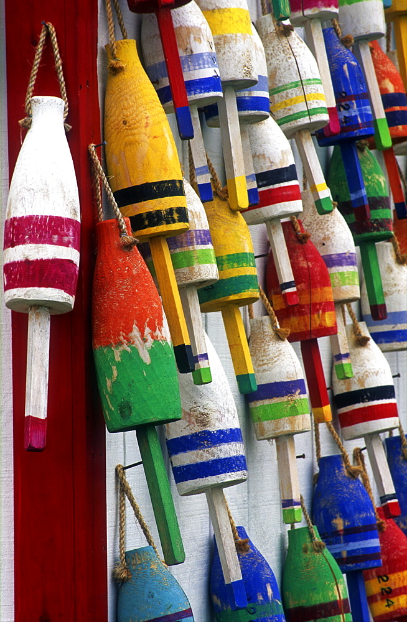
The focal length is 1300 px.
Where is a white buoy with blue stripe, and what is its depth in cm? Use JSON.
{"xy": [210, 459], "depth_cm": 178.1}
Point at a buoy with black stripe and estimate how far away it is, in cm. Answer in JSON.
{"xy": [147, 178], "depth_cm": 170.0}
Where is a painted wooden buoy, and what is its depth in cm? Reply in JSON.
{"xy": [137, 366], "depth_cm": 163.1}
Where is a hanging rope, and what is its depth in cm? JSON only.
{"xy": [128, 493], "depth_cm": 179.0}
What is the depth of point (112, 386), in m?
1.636
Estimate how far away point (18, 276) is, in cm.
155.6
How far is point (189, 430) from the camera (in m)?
1.794
